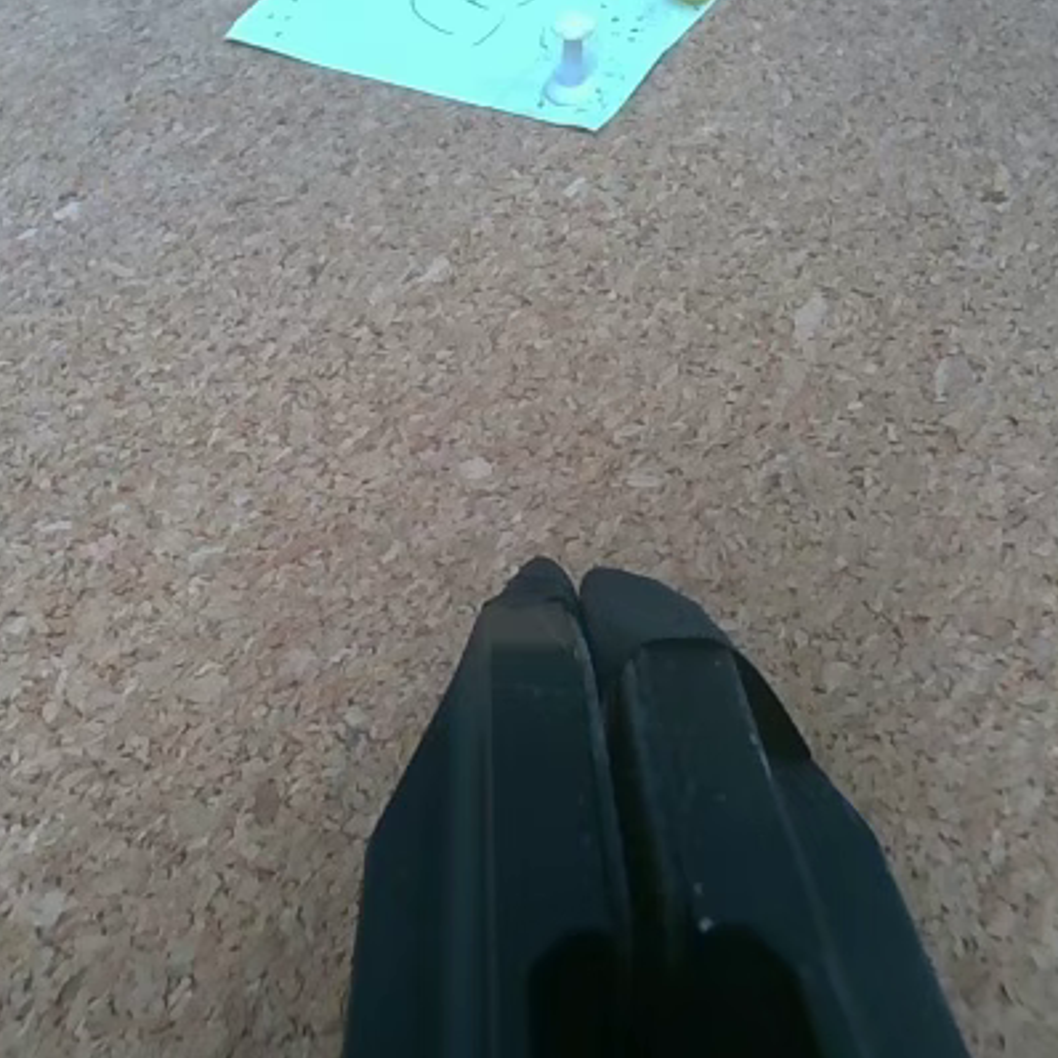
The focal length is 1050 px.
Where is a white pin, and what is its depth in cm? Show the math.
Position in the image: (572, 83)
Endpoints: (565, 105), (581, 13)
Apparent span = √((581 - 565)² + (105 - 13)²) = 93 px
Real span ≈ 1.4 cm
Depth = focal length × real span / apparent span = 1050 × 1.4 / 93 = 15.8 cm
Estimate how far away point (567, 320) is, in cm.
13.4
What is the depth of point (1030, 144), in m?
0.147
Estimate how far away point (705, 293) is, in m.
0.135
